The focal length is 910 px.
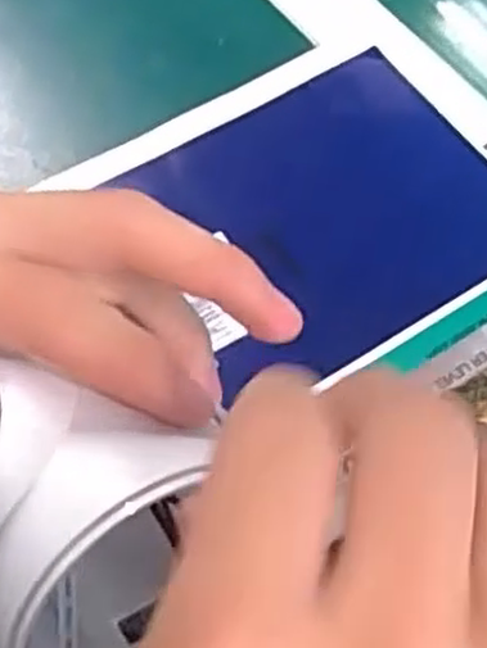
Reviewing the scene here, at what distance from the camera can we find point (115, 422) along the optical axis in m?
0.206

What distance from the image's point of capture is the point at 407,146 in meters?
0.371

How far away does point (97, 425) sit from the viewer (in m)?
0.206

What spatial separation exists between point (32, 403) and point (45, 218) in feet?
0.145

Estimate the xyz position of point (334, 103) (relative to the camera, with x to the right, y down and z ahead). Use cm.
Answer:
(3.9, -9.4, 38.5)

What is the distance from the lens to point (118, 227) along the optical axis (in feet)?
0.718

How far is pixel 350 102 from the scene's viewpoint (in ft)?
1.260

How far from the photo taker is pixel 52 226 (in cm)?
21.7

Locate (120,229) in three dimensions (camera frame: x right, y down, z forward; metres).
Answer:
(-0.029, -0.022, 0.219)

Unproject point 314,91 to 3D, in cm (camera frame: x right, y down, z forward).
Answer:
(3.1, -10.0, 39.1)

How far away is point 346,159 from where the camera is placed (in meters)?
0.377

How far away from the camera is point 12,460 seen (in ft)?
0.666

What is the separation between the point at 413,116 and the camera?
373mm
